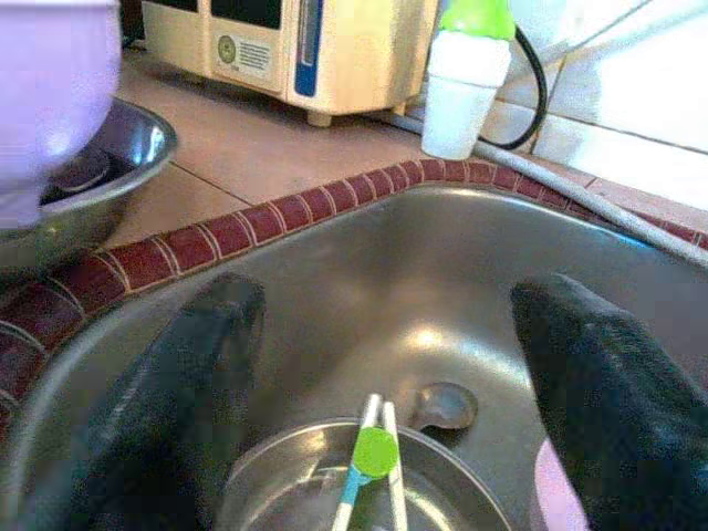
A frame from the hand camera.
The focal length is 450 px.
Query: What's the z-distance of the point at (538, 190) from the camera? Use inches.
Result: about 12.4in
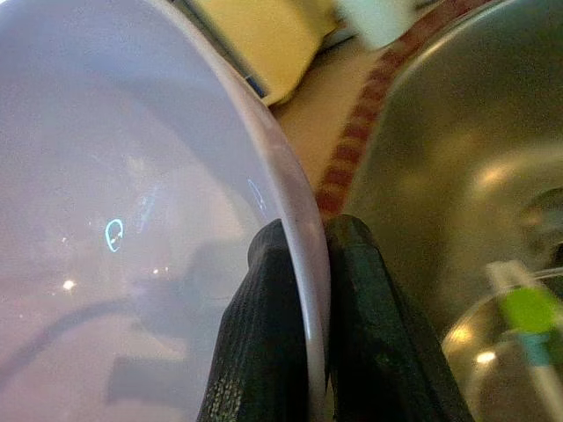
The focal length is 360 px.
Query: What's the z-distance of the point at (476, 203) from the camera? Use inches.
Result: about 11.6in
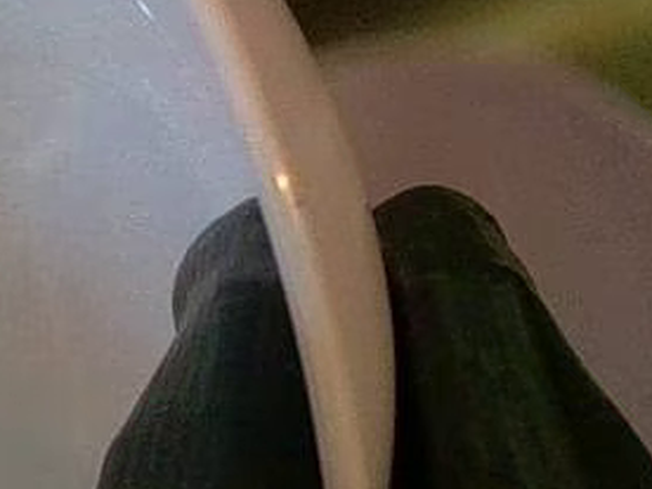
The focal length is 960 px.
Query: What's the z-distance of the point at (532, 8) from the camera? Use inches.
Result: about 11.1in
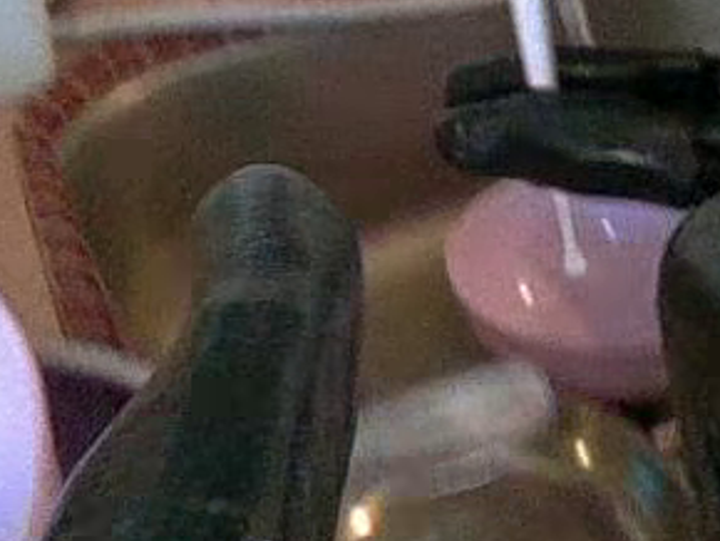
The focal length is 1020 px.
Query: What's the z-distance of the point at (435, 425) from the camera? Use inches.
Result: about 15.8in
